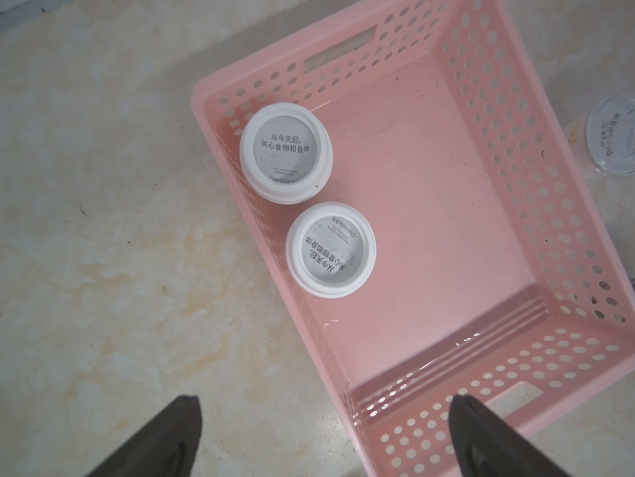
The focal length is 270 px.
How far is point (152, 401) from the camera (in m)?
0.266
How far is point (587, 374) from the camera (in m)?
0.218
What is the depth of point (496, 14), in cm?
20.9
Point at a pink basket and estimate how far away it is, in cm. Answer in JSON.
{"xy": [506, 195], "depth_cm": 27.4}
